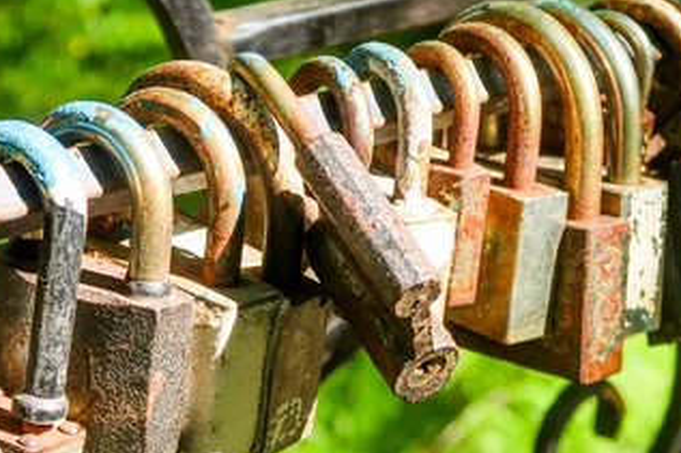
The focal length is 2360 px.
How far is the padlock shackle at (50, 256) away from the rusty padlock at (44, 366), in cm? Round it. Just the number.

3

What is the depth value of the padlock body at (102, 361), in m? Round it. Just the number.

0.62

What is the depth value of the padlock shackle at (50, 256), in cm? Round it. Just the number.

60

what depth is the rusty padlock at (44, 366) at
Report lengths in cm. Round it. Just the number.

60

